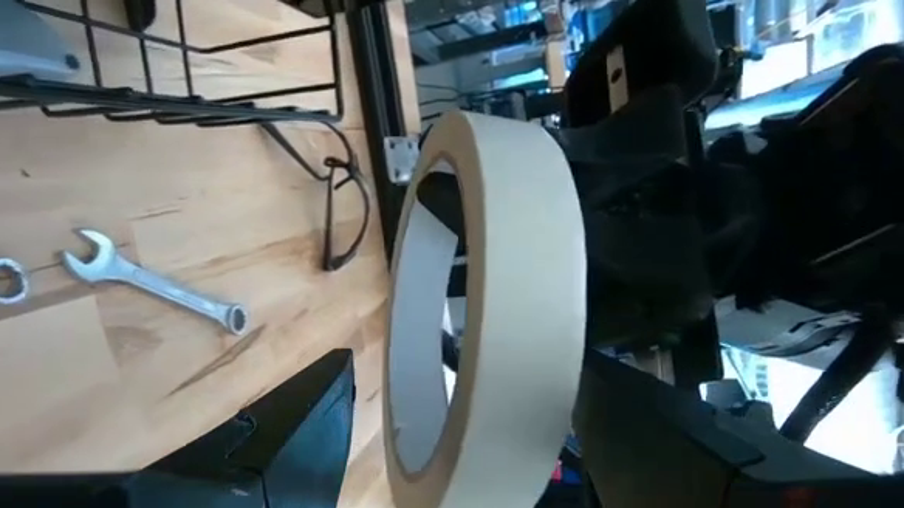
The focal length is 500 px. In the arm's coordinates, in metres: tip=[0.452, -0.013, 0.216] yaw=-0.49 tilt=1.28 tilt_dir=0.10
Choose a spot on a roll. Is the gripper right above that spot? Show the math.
Roll: pixel (494, 279)
Where the gripper would land: left of the picture
Error right in the picture ≈ -0.029 m (as if seen from straight overhead; perspective puts the point's pixel right of the landing spot)
Error up in the picture ≈ 0.013 m
Picture right, in the arm's axes = (cos(yaw), sin(yaw)) = (cos(-0.49), sin(-0.49)) = (0.882, -0.471)
Picture up, in the arm's axes = (-sin(yaw), cos(yaw)) = (0.471, 0.882)
Move = error right × picture right + error up × picture up = -0.029 × (0.882, -0.471) + 0.013 × (0.471, 0.882) = (-0.019, 0.025) m
Goal = tip + move = (0.452, -0.013) + (-0.019, 0.025) = (0.433, 0.012) m
Length of the move = √((-0.019)² + 0.025²) = 0.031 m
Lined up (within 0.02 m)? 0.031 ≥ 0.02, so no
